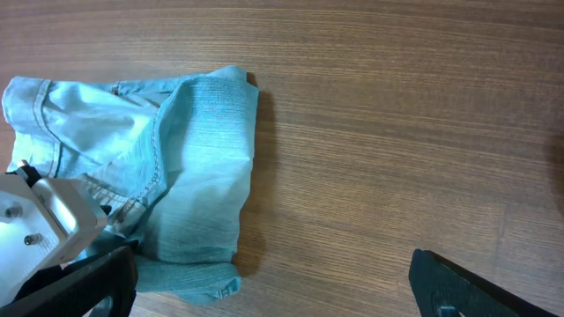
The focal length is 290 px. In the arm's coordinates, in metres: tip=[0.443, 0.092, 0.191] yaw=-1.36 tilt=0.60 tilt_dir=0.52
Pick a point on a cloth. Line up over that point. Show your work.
Cloth: pixel (150, 137)
Going straight down, the gripper lands at: (319, 219)
Offset right in the picture: about -0.174 m
Offset up in the picture: about 0.082 m
Picture right, in the arm's axes = (cos(yaw), sin(yaw)) = (cos(-1.36), sin(-1.36)) = (0.209, -0.978)
Picture up, in the arm's axes = (-sin(yaw), cos(yaw)) = (0.978, 0.209)
Move = offset right * picture right + offset up * picture up = -0.174 * (0.209, -0.978) + 0.082 * (0.978, 0.209) = (0.044, 0.187) m
Target = tip + move = (0.443, 0.092) + (0.044, 0.187) = (0.487, 0.279) m
Distance to move = sqrt(0.044^2 + 0.187^2) = 0.192 m
Already lined up (within 0.02 m)? 0.192 >= 0.02, so no
